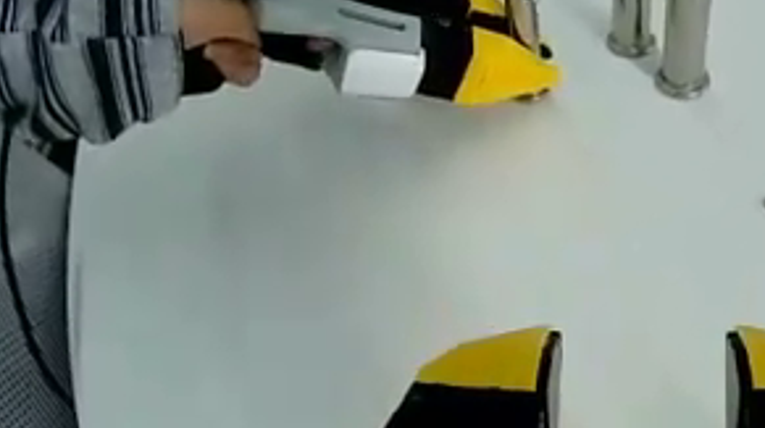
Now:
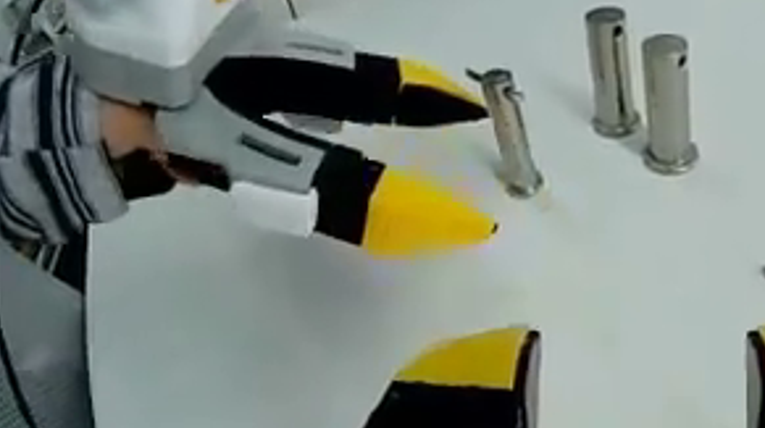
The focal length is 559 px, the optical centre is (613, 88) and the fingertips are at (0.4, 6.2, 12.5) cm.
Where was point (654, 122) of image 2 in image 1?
[669, 46]
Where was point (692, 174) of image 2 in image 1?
[702, 101]
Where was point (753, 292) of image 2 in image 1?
[753, 224]
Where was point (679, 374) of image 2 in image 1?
[673, 298]
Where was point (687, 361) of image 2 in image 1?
[682, 285]
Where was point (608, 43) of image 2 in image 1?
out of view
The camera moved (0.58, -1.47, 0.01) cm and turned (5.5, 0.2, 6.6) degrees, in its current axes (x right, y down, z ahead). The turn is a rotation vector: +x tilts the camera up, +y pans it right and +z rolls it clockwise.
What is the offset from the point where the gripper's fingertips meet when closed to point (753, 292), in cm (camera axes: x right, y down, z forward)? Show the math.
Match in image 1: (753, 224)
Lens distortion: too large to triangulate
Depth ≈ 20.0 cm
Right of the camera ≈ 5.4 cm
Down from the camera ≈ 7.9 cm
From the fingertips = (right, down, depth) - fingertips = (5.4, 7.9, 20.0) - (0.4, 6.2, 12.5) = (5.0, 1.7, 7.5) cm
Would the fingertips close on that exact spot? no
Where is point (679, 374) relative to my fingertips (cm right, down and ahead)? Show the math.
Match in image 1: (673, 298)
Lens distortion: too large to triangulate
Depth ≈ 17.5 cm
Right of the camera ≈ 2.3 cm
Down from the camera ≈ 9.9 cm
From the fingertips = (right, down, depth) - fingertips = (2.3, 9.9, 17.5) - (0.4, 6.2, 12.5) = (1.9, 3.7, 5.0) cm
Would the fingertips close on that exact spot? no
